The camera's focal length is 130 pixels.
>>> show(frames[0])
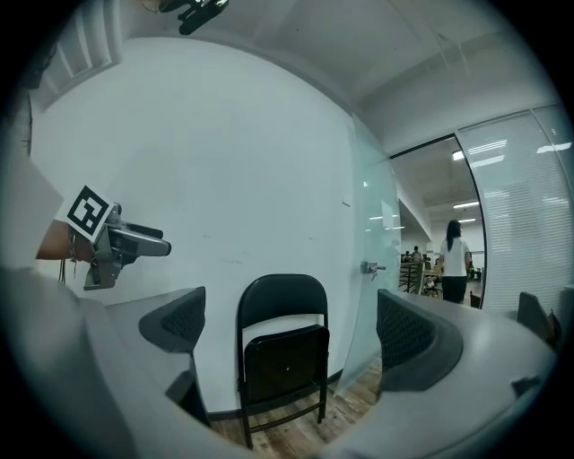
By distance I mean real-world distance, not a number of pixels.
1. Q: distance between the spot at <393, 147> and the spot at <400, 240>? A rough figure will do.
119 centimeters.
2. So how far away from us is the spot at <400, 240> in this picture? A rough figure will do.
121 centimeters.
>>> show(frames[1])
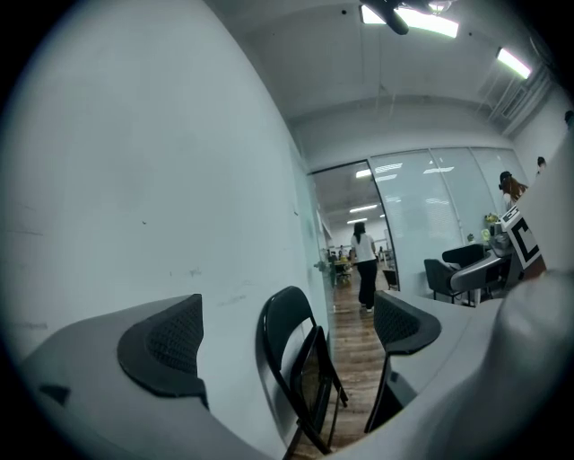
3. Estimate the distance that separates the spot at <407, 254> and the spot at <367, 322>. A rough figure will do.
110 centimeters.
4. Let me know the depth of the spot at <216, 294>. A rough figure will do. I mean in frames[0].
44 centimeters.
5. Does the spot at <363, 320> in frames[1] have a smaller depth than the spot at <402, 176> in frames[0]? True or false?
True.
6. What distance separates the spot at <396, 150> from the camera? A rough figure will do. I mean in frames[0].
130 centimeters.
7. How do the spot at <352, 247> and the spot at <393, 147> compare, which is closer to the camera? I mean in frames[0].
The spot at <352, 247>.
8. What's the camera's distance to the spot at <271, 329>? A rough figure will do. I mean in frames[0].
53 centimeters.
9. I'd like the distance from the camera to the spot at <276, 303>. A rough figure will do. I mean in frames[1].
44 centimeters.
